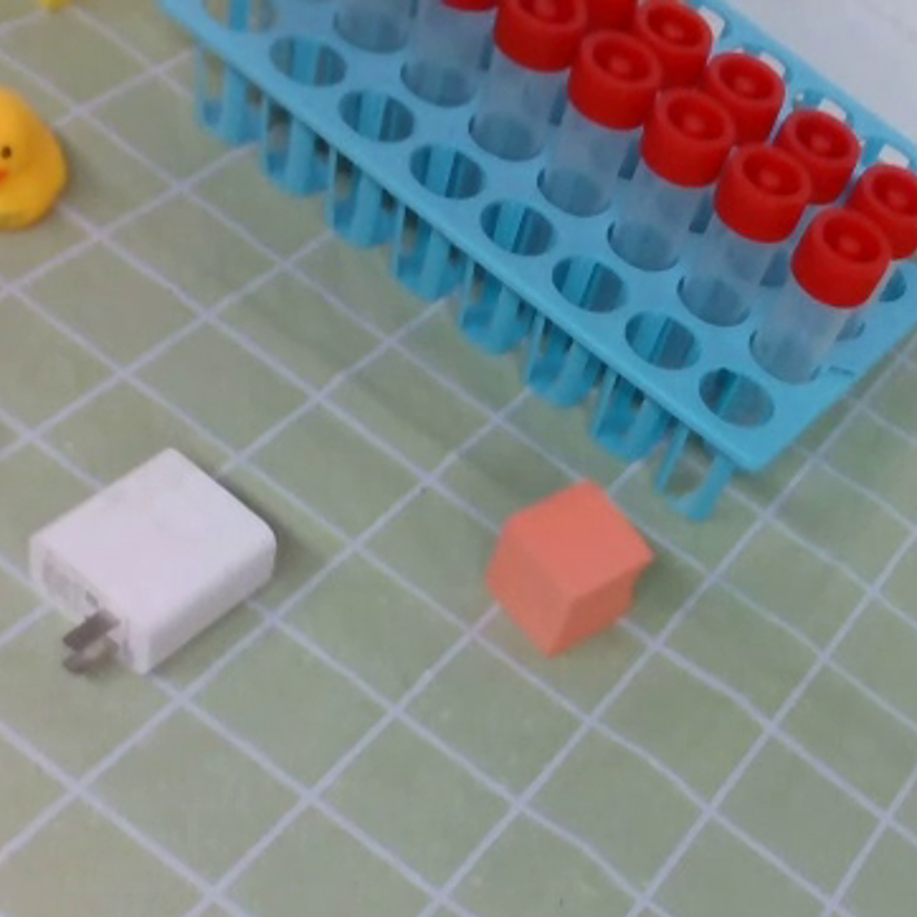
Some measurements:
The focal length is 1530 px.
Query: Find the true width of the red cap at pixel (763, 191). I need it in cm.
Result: I'd estimate 2.7 cm.
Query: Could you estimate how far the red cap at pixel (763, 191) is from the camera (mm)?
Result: It's about 487 mm away.
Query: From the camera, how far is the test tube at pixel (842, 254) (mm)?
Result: 490 mm or so.
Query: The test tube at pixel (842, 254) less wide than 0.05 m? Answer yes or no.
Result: yes
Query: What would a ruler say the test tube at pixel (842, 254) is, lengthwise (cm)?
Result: My estimate is 5.9 cm.
